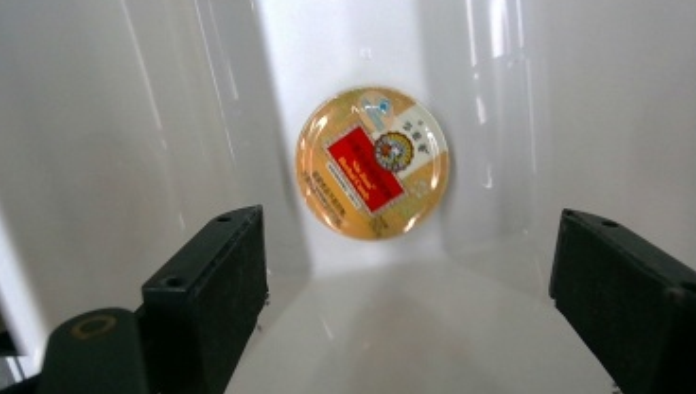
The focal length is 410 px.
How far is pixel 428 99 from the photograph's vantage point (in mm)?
205

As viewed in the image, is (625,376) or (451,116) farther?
(451,116)

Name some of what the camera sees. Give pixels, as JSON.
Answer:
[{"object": "small round tin", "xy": [373, 163]}]

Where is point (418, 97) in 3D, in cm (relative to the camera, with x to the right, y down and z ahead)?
(3.6, -5.0, 20.5)

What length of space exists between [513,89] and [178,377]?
0.632 feet

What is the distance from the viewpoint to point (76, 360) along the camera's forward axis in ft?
0.187

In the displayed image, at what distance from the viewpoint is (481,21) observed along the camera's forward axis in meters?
0.195

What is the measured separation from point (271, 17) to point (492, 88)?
113mm

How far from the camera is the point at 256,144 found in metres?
0.213

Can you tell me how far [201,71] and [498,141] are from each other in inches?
5.96

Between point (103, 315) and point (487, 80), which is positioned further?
point (487, 80)

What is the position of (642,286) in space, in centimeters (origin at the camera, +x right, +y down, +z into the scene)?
(5.1, 1.6, 6.8)

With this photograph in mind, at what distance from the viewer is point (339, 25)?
0.198m

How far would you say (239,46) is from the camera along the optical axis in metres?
0.201

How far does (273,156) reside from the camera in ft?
0.702

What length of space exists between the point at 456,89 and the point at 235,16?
11.2 centimetres

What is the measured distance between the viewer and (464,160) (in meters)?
0.211
